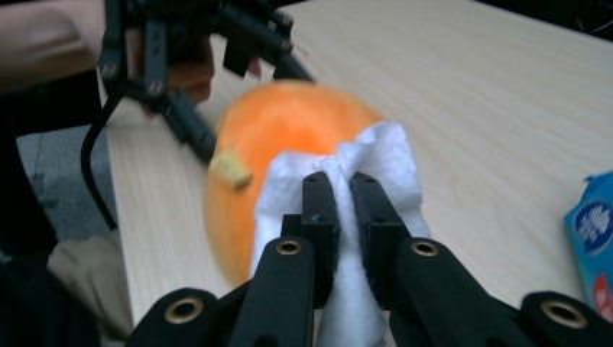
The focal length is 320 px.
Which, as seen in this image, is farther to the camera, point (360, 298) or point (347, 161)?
point (347, 161)

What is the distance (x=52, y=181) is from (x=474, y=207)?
5.168ft

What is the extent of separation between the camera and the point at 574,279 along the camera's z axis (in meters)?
0.19

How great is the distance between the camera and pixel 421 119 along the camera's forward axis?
1.031 feet

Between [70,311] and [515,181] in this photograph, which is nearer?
[515,181]

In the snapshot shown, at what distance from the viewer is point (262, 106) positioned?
0.14 m

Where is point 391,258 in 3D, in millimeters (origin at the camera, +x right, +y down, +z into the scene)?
(20, 20, 75)

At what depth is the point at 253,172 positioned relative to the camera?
11.9 centimetres

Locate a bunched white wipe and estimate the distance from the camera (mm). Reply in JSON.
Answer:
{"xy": [376, 165], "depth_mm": 113}

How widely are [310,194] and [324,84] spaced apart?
30.8 cm

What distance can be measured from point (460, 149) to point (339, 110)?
190mm

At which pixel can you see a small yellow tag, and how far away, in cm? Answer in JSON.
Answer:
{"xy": [230, 169], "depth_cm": 12.2}

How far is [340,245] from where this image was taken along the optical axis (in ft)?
0.27

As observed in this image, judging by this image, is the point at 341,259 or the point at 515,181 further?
the point at 515,181

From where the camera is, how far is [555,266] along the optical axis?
0.647ft

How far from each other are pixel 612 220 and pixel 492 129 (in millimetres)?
145

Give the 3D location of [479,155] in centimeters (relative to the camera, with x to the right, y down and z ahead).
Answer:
(15.1, -1.6, 27.3)

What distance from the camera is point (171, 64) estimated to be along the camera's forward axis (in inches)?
8.40

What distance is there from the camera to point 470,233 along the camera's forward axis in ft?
0.71
